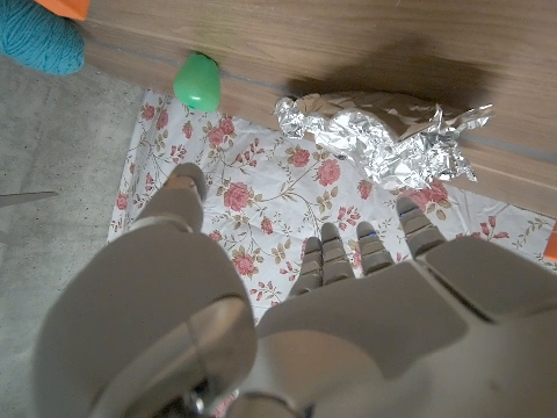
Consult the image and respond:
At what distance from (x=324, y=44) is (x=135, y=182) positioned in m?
0.872

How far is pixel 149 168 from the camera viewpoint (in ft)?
2.950

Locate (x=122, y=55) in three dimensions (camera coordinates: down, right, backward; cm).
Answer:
(-31.9, -34.9, -61.7)

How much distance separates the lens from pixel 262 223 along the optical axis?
0.728m

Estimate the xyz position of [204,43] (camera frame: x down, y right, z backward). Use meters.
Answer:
(-0.210, -0.100, -0.370)

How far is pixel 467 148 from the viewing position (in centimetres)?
33.1

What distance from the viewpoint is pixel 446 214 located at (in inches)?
20.87

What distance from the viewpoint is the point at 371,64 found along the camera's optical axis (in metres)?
0.250

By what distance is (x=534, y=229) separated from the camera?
0.468 metres

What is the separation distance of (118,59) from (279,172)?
1.504ft

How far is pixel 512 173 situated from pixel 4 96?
3.745 ft

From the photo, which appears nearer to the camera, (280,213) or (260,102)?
(260,102)

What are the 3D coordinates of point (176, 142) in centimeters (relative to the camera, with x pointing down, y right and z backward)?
(-19.8, -32.5, -86.8)

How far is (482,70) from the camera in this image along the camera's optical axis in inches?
7.73

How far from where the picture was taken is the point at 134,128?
41.94 inches

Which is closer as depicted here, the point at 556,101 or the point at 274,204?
the point at 556,101

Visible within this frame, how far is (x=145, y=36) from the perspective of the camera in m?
0.438

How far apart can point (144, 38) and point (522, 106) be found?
0.528 m

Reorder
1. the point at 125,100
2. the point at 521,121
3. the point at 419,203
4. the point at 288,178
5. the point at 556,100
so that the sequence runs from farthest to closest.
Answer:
the point at 125,100
the point at 288,178
the point at 419,203
the point at 521,121
the point at 556,100

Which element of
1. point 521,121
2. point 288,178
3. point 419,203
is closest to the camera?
point 521,121

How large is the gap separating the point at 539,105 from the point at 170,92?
0.843 m

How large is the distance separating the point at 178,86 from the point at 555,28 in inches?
16.19

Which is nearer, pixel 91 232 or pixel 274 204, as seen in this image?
pixel 274 204
